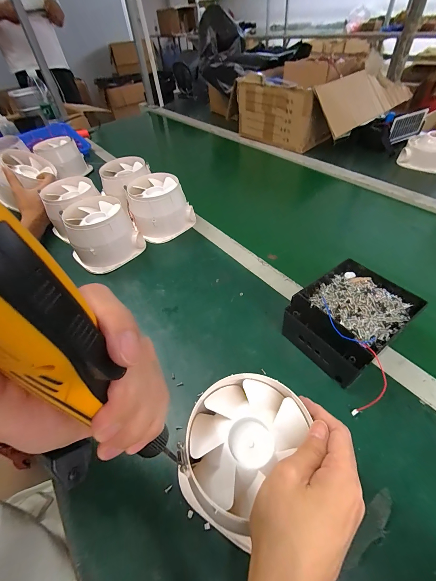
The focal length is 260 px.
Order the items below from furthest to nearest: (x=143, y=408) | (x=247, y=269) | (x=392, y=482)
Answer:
(x=247, y=269) > (x=392, y=482) > (x=143, y=408)

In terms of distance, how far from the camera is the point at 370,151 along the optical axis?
2.603 ft

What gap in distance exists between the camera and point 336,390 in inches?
13.25

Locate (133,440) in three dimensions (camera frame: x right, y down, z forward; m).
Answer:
(-0.046, 0.082, 0.143)

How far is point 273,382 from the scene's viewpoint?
25.5 cm

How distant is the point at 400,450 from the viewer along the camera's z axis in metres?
0.289

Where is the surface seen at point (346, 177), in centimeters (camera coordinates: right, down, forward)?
(35.2, -30.8, 70.6)

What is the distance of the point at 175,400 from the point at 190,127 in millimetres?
1148

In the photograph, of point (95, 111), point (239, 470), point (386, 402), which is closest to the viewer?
point (239, 470)

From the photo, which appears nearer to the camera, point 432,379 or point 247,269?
point 432,379

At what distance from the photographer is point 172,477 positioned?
0.938 feet

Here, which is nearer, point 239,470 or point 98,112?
point 239,470

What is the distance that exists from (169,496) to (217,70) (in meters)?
1.228

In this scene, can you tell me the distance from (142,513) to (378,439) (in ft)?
0.883

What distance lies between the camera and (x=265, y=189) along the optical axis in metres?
0.982

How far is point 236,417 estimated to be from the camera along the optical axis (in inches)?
9.96

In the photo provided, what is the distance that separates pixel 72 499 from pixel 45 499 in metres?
0.212

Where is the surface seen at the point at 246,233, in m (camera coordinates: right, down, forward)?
(0.122, -0.243, 1.115)

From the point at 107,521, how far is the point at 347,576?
0.229 meters

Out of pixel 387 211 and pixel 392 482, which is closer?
pixel 392 482

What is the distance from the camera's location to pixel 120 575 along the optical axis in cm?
23.9

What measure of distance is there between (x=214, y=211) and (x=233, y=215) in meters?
0.115

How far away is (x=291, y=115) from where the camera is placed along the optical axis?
765 millimetres
